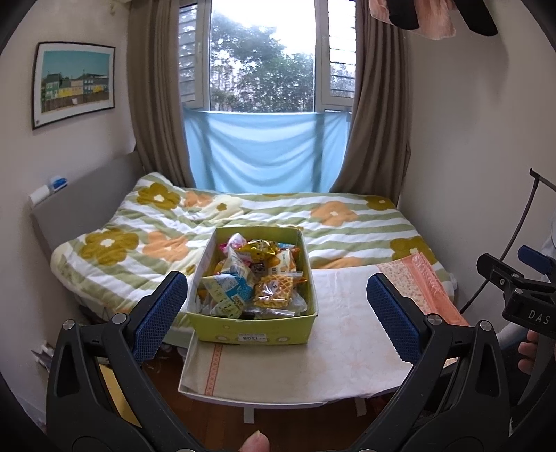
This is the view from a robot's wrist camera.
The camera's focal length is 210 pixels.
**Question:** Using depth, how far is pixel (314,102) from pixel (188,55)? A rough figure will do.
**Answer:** 1.1 meters

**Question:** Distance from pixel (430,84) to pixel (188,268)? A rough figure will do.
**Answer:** 1.8 meters

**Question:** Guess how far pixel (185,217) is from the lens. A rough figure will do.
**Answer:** 1.2 meters

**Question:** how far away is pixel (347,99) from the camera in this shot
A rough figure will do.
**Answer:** 1.5 meters

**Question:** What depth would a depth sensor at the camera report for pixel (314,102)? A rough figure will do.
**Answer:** 1.5 meters

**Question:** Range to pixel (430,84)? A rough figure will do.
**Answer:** 1.0 meters

